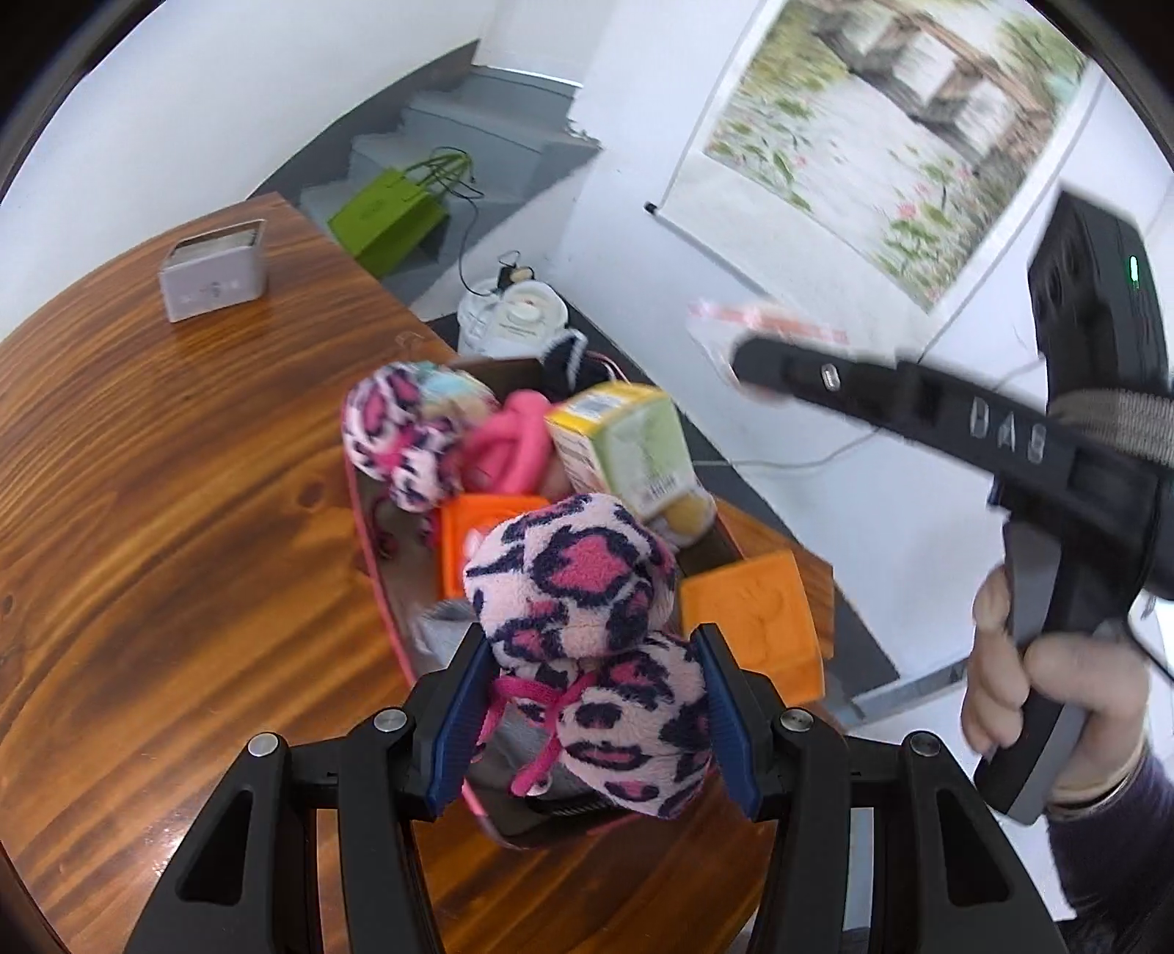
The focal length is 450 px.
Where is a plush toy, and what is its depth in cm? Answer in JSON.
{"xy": [569, 588], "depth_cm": 9.7}
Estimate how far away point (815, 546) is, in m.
1.114
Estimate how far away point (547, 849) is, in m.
0.178
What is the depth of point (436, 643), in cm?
15.7
